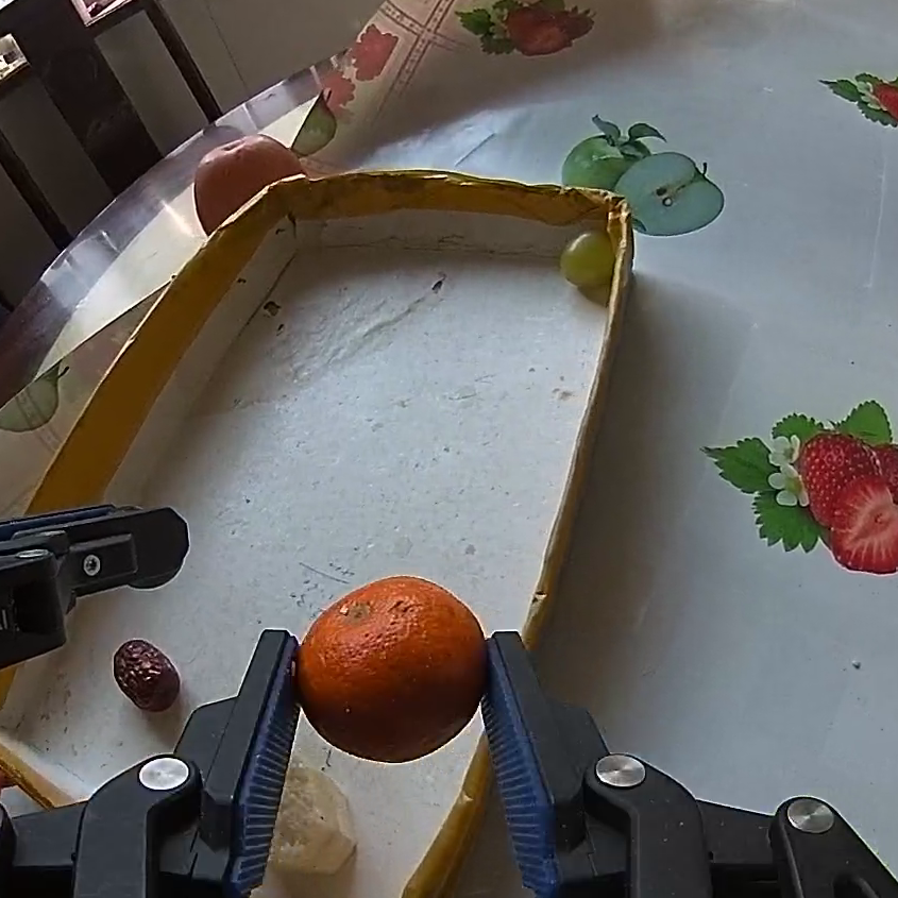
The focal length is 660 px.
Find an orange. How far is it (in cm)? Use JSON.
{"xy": [393, 666], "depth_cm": 10.2}
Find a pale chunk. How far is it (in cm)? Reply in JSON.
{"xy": [311, 824], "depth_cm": 14.7}
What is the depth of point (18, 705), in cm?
22.3
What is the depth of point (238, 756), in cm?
7.8
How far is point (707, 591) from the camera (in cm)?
18.8
